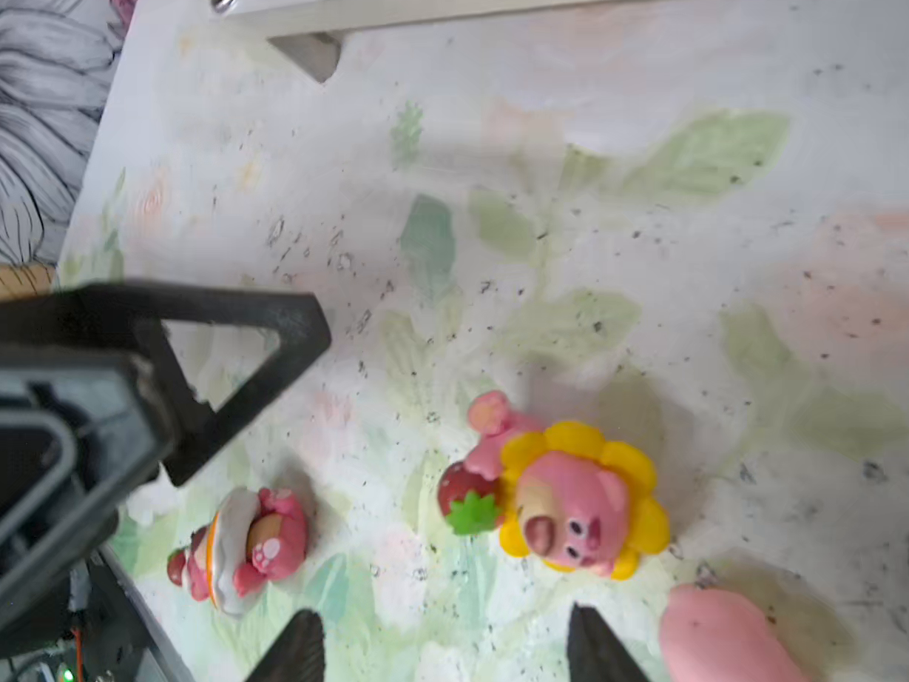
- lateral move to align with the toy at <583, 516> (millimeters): 40 to the right
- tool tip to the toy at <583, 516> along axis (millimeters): 41
